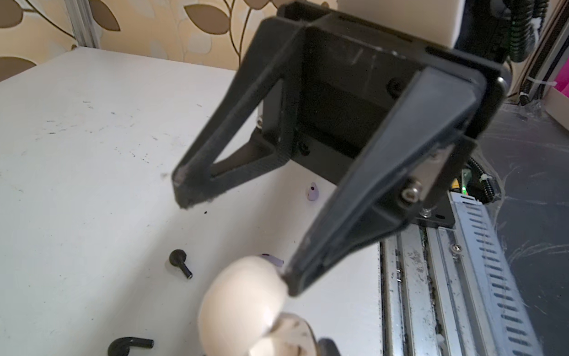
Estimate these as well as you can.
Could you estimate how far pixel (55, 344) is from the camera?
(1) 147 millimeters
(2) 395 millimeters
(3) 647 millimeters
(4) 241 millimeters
(4) 241 millimeters
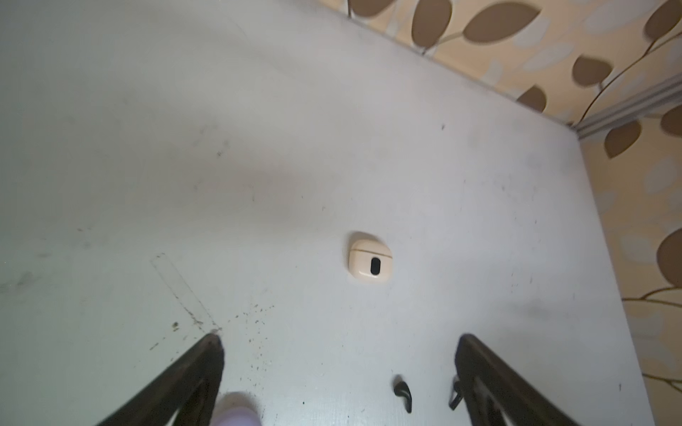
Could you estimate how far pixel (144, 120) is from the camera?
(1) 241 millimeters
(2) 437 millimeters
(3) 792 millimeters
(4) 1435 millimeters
(1) 241 millimeters
